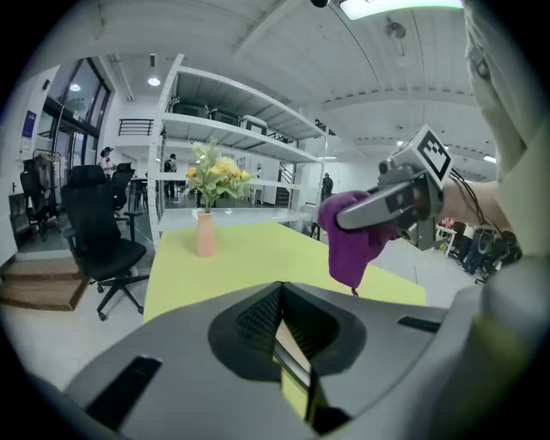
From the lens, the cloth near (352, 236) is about 5.9 inches away.
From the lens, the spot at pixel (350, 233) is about 6.0 inches away.
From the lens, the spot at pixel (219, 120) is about 36.3 inches away.
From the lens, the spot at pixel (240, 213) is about 59.9 inches away.
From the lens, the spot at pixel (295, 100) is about 73.6 inches away.
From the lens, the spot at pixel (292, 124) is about 59.4 inches away.
